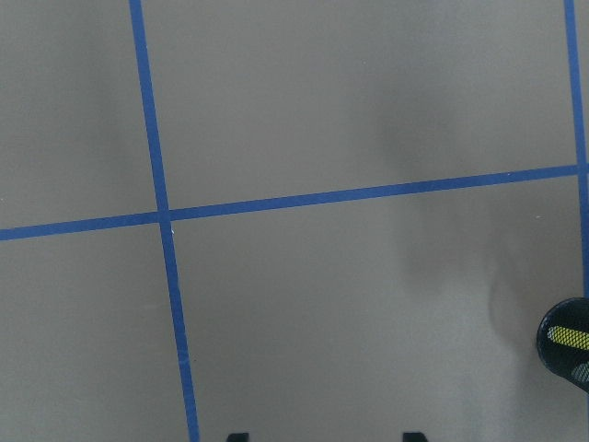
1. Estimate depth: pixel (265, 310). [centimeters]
Maybe 40 cm.
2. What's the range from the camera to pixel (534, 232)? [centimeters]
41 cm, roughly.
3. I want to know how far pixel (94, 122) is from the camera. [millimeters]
Roughly 378 mm.
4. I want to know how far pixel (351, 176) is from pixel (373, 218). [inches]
Approximately 2 in.
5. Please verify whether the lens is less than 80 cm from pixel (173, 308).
yes
